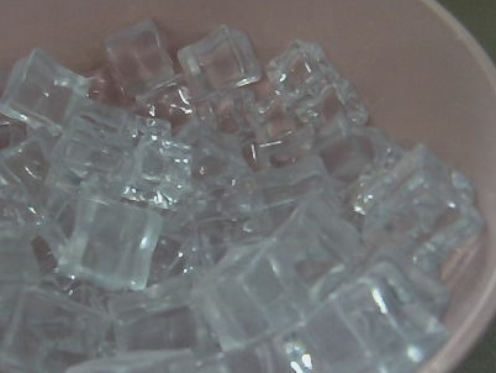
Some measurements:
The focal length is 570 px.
For someone standing in front of the camera and facing it, is the ice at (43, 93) to their left or right?
right
Where would you grab the ice, its right or left side, to pull it in toward the middle of the image?
right
